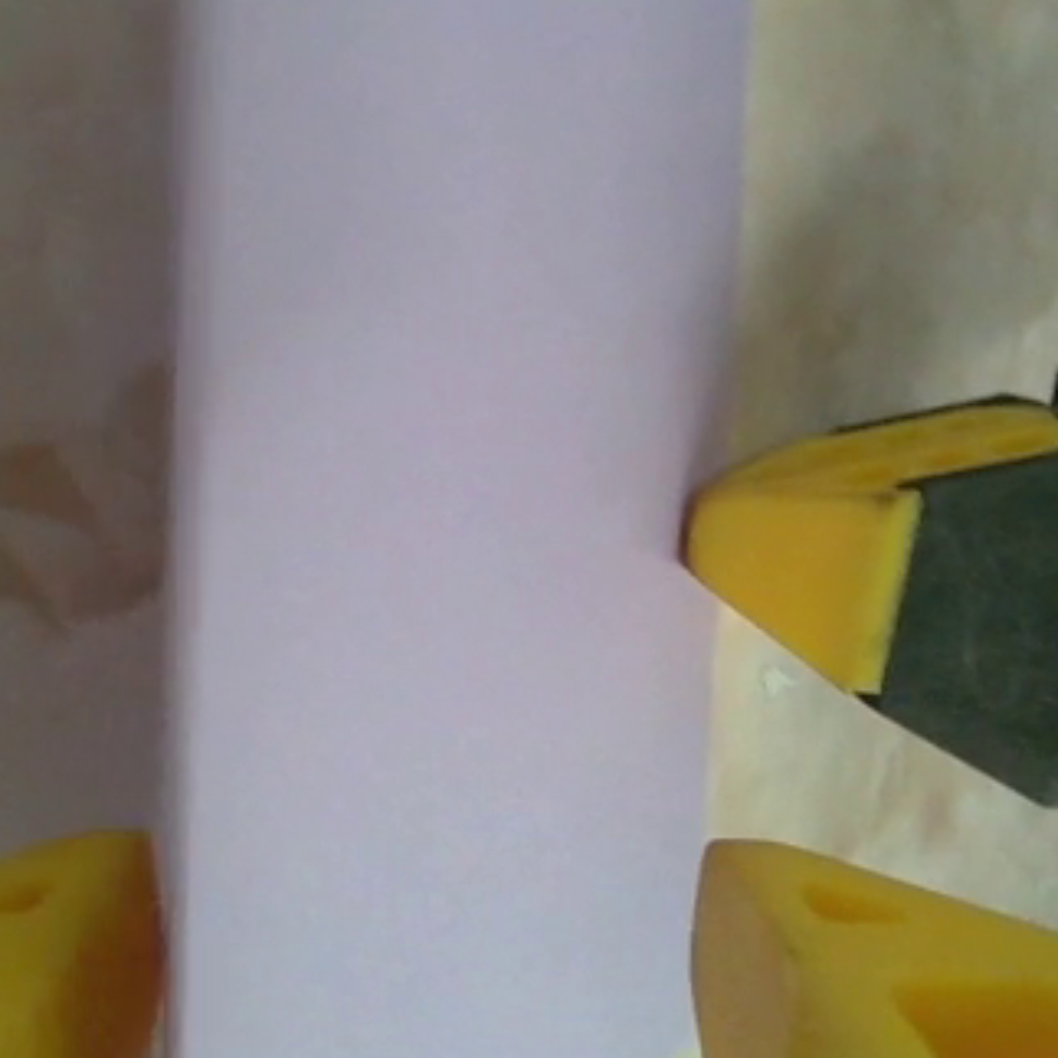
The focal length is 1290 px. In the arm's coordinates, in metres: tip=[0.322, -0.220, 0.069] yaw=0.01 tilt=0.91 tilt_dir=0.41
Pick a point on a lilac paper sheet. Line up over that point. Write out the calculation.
Lilac paper sheet: at (456, 257)
Where the gripper would land: (8, 719)
Offset right in the picture ≈ 0.066 m
Offset up in the picture ≈ 0.045 m
Picture right, in the arm's axes = (cos(yaw), sin(yaw)) = (cos(0.01), sin(0.01)) = (1.000, 0.010)
Picture up, in the arm's axes = (-sin(yaw), cos(yaw)) = (-0.010, 1.000)
Move = offset right × picture right + offset up × picture up = 0.066 × (1.000, 0.010) + 0.045 × (-0.010, 1.000) = (0.066, 0.046) m
Target = tip + move = (0.322, -0.220) + (0.066, 0.046) = (0.388, -0.174) m
Length of the move = √(0.066² + 0.046²) = 0.080 m
Lined up before the move (within 0.02 m)? 0.080 ≥ 0.02, so no
